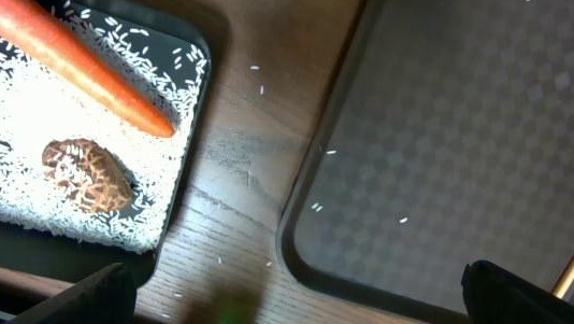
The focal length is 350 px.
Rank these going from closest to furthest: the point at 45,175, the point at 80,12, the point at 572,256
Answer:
the point at 80,12
the point at 45,175
the point at 572,256

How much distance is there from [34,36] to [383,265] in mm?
300

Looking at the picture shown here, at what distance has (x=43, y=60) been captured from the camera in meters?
0.225

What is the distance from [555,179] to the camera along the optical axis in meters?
0.290

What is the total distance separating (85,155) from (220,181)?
95mm

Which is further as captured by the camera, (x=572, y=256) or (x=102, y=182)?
(x=572, y=256)

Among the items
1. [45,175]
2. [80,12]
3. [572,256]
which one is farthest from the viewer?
[572,256]

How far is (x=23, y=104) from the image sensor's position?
0.246 metres

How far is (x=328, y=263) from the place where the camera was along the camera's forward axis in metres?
0.294

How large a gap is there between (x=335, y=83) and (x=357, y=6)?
0.057 meters

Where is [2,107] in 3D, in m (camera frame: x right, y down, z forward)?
(-0.196, -0.038, 0.246)

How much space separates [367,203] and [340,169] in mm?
37

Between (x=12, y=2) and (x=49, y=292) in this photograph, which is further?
(x=49, y=292)

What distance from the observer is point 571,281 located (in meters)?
0.313

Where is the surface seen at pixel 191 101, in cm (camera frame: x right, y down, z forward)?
(-6.9, -4.4, 25.5)

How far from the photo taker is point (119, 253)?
0.898 feet

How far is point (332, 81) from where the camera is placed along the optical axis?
26.0cm

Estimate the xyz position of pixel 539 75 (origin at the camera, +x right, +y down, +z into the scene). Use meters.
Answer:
(0.203, -0.069, 0.269)

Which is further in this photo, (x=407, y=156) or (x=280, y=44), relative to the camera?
(x=407, y=156)

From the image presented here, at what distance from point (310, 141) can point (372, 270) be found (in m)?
0.126

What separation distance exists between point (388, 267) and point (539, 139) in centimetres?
16.6

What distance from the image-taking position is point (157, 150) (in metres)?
0.260

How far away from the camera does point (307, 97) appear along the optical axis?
0.262 metres
